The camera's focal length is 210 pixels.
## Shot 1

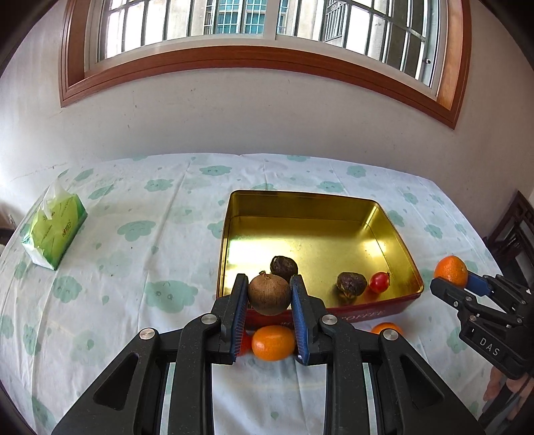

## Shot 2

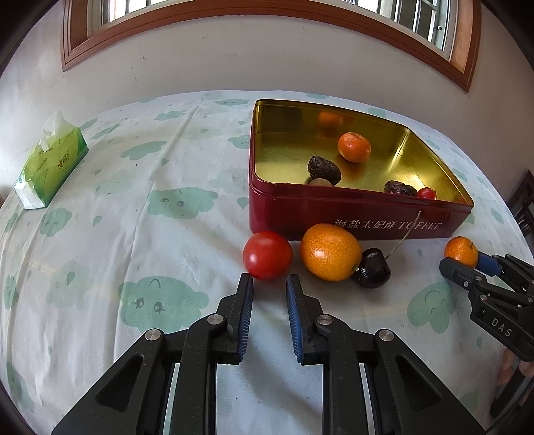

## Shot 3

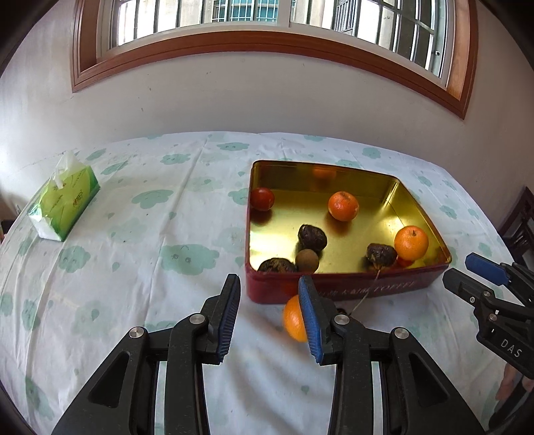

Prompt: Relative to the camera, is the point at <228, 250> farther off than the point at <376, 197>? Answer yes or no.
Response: no

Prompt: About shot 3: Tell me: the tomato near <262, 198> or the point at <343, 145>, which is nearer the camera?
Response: the tomato near <262, 198>

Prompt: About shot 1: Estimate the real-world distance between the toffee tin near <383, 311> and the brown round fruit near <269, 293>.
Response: around 16.8 cm

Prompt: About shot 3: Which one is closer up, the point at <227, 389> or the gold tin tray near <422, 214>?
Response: the point at <227, 389>

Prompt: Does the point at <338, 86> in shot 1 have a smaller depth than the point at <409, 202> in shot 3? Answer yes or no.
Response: no

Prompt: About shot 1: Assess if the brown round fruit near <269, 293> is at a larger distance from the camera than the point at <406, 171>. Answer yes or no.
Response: no

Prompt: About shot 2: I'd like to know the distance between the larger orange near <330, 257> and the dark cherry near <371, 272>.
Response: around 3.5 cm

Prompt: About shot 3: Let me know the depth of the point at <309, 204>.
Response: around 28.7 cm

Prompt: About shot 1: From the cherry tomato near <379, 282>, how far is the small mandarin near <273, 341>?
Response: around 15.1 cm

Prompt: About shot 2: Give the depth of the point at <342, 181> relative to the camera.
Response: around 20.5 cm

